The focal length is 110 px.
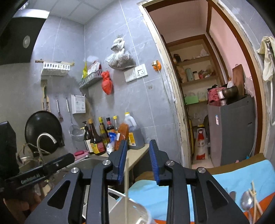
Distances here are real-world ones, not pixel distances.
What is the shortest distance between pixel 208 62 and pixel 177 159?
1.87m

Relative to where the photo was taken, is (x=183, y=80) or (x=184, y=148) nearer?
(x=184, y=148)

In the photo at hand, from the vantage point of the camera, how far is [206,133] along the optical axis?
4.574ft

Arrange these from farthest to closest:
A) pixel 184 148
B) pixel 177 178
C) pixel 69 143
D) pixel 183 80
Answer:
pixel 183 80
pixel 69 143
pixel 184 148
pixel 177 178

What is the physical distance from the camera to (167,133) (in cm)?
67.0

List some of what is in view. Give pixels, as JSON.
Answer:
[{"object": "spoon", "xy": [245, 201]}, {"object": "blue cloth", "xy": [223, 182]}, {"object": "pale chopstick", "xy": [126, 189]}]

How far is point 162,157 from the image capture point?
0.09m

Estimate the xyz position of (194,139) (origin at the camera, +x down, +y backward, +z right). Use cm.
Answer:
(40.9, -153.8, 96.8)

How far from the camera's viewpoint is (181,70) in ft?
5.50

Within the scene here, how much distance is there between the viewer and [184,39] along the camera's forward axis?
1.47 m

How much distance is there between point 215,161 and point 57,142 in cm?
165.5

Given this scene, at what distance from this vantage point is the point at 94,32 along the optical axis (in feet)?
2.80

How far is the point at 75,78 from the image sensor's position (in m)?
0.85

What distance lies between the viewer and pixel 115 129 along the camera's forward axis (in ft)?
2.69

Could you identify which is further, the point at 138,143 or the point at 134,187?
the point at 138,143

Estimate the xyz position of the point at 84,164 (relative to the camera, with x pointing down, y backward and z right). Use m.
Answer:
(0.366, -0.654, -0.389)

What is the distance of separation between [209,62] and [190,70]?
46.1cm

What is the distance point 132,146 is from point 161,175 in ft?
2.12
